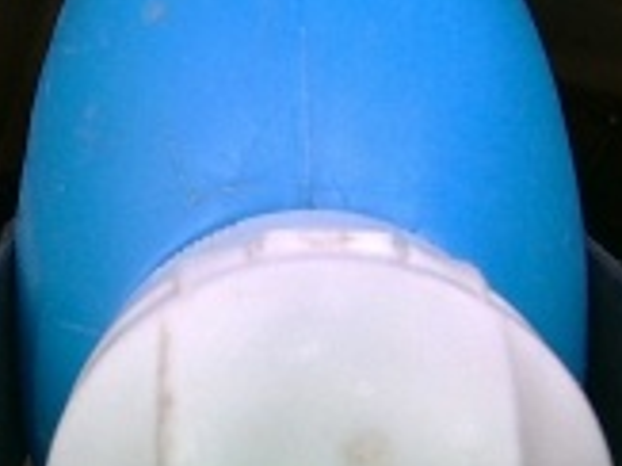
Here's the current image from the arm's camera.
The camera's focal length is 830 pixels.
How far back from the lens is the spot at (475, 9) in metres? 0.082
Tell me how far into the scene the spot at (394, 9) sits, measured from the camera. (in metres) 0.078
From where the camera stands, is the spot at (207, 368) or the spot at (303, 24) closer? spot at (207, 368)
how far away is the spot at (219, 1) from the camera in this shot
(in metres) 0.078
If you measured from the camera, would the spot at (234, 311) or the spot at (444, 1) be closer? spot at (234, 311)
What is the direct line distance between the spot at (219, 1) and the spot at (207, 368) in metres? 0.038
